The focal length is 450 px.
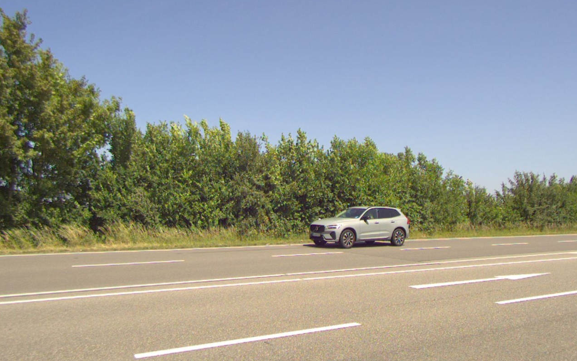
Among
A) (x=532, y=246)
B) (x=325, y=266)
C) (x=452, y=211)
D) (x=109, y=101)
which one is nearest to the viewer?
(x=325, y=266)

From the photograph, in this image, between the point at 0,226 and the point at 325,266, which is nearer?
the point at 325,266

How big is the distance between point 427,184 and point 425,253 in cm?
1675

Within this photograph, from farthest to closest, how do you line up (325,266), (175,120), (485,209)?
(485,209)
(175,120)
(325,266)

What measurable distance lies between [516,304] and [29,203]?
58.1 ft

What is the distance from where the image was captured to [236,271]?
10051 mm

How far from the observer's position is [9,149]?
16266 mm

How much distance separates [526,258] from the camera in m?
13.9

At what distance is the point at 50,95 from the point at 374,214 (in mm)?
14428

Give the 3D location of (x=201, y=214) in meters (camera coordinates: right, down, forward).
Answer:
(-4.20, 1.55, 21.35)

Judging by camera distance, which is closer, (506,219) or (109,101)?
(109,101)

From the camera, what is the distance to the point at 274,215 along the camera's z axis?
23.9 m

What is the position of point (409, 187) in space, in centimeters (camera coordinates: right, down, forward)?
(770, 43, 2913)

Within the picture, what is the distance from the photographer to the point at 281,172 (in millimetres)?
25133

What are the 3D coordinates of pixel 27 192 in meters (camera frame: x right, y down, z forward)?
(-10.60, 0.45, 17.70)

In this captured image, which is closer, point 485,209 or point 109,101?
point 109,101

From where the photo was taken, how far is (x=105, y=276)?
898 cm

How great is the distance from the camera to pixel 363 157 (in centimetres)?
2851

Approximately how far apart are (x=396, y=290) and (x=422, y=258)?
562 centimetres

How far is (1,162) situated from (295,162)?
1400 centimetres

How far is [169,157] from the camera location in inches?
830

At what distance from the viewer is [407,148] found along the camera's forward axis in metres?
33.9

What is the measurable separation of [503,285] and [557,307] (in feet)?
6.68
